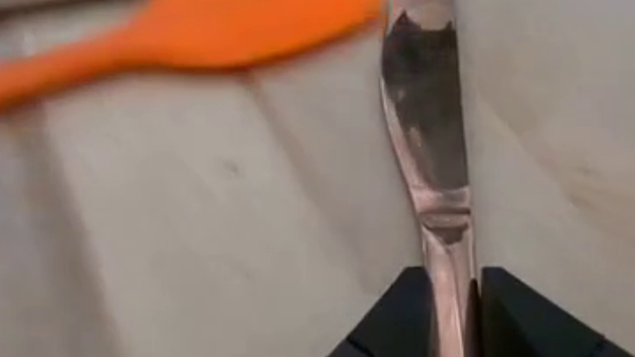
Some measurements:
Camera distance of the handle at (446,248) (millimetres)?

112

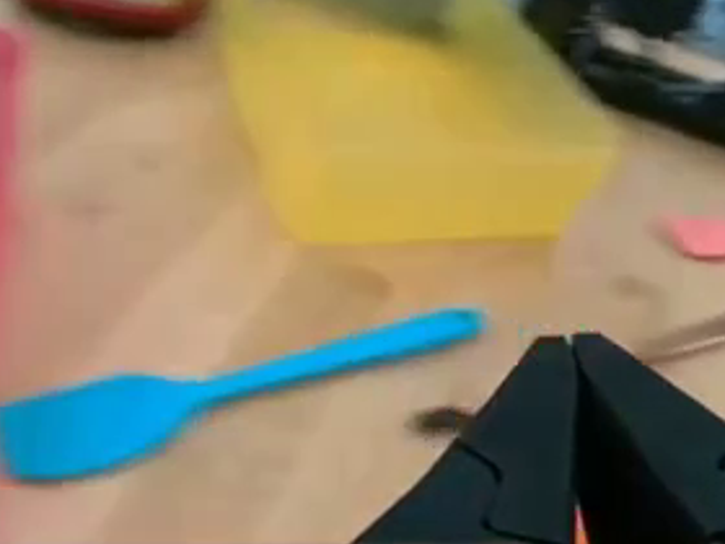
Camera distance of pixel (81,462) (millimetres)?

310

